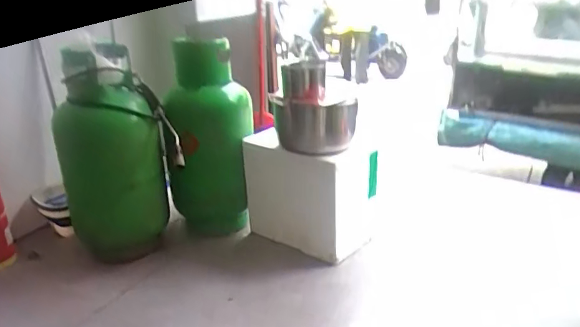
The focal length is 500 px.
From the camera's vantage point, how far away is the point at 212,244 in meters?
1.804

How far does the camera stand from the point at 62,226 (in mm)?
1805

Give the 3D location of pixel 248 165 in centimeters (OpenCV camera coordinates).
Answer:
(-15.0, 0.8, 180.5)

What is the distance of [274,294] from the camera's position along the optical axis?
4.830 ft

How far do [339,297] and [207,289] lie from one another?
422 millimetres

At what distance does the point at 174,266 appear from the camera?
5.505 feet

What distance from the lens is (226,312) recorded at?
4.898ft

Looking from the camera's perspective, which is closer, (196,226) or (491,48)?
(196,226)

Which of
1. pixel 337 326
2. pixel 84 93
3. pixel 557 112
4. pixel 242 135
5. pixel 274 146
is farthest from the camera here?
pixel 557 112

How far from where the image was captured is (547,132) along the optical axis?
2.386 m

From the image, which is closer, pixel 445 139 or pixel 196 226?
pixel 196 226

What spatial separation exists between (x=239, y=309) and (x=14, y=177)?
103.8cm

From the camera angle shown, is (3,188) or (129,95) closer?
(129,95)

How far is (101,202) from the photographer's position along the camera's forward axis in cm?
161.9

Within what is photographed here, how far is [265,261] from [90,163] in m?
0.675

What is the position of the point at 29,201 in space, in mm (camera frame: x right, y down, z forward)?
(-984, 143, 1886)

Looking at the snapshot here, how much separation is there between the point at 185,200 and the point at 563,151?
1819 mm

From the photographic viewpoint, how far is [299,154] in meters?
1.543

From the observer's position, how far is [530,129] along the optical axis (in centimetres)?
244.5

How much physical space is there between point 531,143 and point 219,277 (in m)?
1.798

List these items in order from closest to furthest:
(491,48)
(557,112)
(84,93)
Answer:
(84,93) → (557,112) → (491,48)

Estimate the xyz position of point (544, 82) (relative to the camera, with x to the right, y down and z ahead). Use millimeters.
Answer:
(1165, -372, 2283)

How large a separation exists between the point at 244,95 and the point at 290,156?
0.402m
